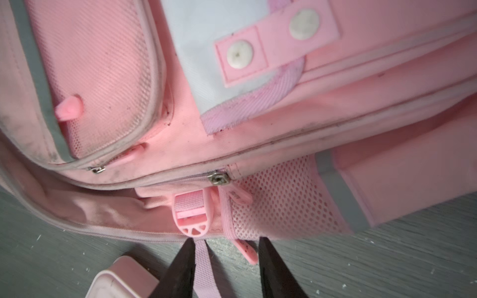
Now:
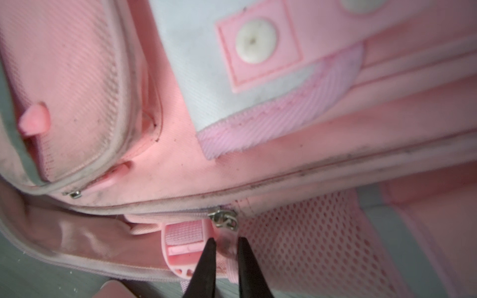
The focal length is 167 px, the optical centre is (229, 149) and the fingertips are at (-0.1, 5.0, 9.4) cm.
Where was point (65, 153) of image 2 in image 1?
[97, 132]
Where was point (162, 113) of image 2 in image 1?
[174, 103]
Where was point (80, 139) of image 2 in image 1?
[113, 121]
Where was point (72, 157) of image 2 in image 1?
[104, 135]
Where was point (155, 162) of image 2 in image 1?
[166, 141]
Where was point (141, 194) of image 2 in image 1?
[156, 166]
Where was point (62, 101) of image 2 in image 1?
[97, 94]
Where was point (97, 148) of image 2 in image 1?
[129, 126]
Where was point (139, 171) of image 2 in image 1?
[153, 149]
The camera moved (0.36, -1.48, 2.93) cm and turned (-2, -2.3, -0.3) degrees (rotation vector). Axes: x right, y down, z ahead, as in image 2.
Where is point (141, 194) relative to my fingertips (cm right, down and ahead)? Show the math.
In image 1: (156, 166)
Lens distortion: small
Corrected for the turn = (156, 166) rotated by (2, 2.3, 0.3) degrees = (164, 160)
Shift in y = 160 - 194 = -34 px
Pixels from centre = 160 - 149 = 11 px
Depth = (focal length × move down - pixels from centre × move ahead) / shift = (167 × (-1.48) - 11 × 2.93) / (-34) = (-247.16 - 32.23) / (-34) = -279.39 / (-34) = 8.2 cm
Right of the camera = (x - centre x) × depth / focal length = (141 - 229) × 8.2 / 167 = -4.3 cm
Down from the camera = (y - centre y) × depth / focal length = (194 - 149) × 8.2 / 167 = 2.2 cm
From the fingertips = (right, down, depth) - fingertips = (-4.3, 2.2, 8.2) - (-0.1, 5.0, 9.4) = (-4.2, -2.8, -1.2) cm
Would closing now pinch that exact spot? no
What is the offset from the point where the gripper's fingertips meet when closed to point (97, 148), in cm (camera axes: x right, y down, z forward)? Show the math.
In image 1: (129, 126)
Lens distortion: small
Corrected for the turn = (129, 126) rotated by (2, 2.3, 0.3) degrees = (138, 120)
Shift in x = 138 - 97 = 41 px
Pixels from centre = 138 - 229 = -91 px
Depth = (focal length × move right - pixels from centre × move ahead) / shift = (167 × 0.36 - (-91) × 2.93) / 41 = (60.12 - (-266.63)) / 41 = 326.75 / 41 = 8.0 cm
Right of the camera = (x - centre x) × depth / focal length = (97 - 229) × 8.0 / 167 = -6.3 cm
Down from the camera = (y - centre y) × depth / focal length = (148 - 149) × 8.0 / 167 = 0.0 cm
From the fingertips = (right, down, depth) - fingertips = (-6.3, 0.0, 8.0) - (-0.1, 5.0, 9.4) = (-6.2, -5.0, -1.4) cm
Would closing now pinch that exact spot? no
